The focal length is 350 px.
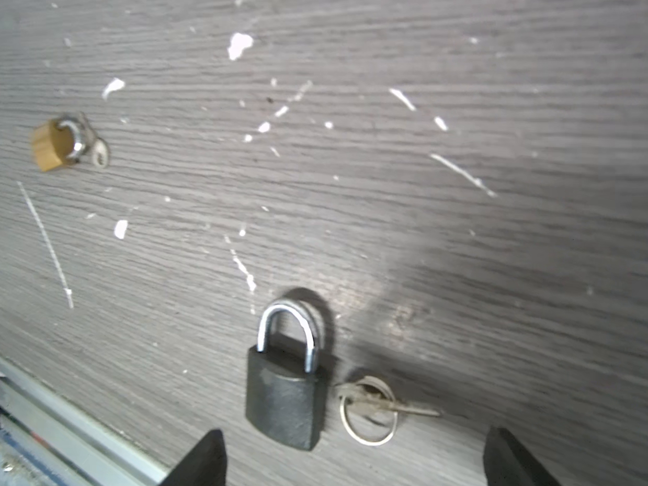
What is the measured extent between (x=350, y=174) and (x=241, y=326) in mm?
78

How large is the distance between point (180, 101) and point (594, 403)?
0.171 m

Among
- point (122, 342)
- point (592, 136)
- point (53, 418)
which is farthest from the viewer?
point (53, 418)

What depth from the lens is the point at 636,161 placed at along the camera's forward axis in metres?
0.075

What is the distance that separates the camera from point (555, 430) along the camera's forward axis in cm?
9.2

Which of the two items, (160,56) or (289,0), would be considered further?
(160,56)

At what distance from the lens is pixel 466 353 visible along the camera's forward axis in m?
0.103

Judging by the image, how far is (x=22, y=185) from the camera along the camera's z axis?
227 millimetres

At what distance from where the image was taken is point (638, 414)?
8.2 centimetres

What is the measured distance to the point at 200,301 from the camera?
162 mm

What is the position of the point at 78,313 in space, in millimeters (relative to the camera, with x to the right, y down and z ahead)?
(-139, 38, 218)

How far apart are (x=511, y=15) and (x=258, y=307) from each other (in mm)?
123

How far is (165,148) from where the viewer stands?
0.158m

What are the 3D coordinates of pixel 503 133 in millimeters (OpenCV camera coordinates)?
(48, -27, 89)

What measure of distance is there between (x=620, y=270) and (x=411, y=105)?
6.8 centimetres

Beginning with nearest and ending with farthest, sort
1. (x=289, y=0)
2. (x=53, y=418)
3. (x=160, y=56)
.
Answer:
(x=289, y=0)
(x=160, y=56)
(x=53, y=418)

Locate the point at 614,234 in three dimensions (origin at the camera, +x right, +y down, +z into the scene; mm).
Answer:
(71, -2, 79)

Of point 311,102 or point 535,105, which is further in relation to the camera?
point 311,102

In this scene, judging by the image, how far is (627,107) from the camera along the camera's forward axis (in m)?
0.075

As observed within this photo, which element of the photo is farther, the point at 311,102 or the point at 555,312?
the point at 311,102

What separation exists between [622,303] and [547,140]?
0.042 m

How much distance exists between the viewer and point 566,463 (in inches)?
3.62

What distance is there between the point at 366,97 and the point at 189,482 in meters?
0.103
